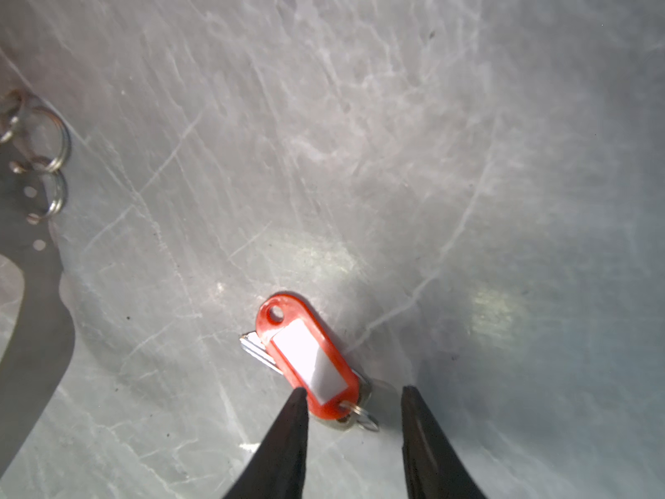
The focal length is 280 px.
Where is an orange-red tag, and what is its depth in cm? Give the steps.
Location: (310, 361)
Edge pixels: (267, 299), (347, 414)
Size in pixels = √((347 − 267)² + (414 − 299)²) = 140 px
True size ≈ 5.0 cm
Distance from the camera = focal length × true size ÷ size in pixels = 280 × 5.0 ÷ 140 = 10.0 cm
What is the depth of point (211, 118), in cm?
9.8
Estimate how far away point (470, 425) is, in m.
0.101
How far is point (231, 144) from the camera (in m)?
0.098
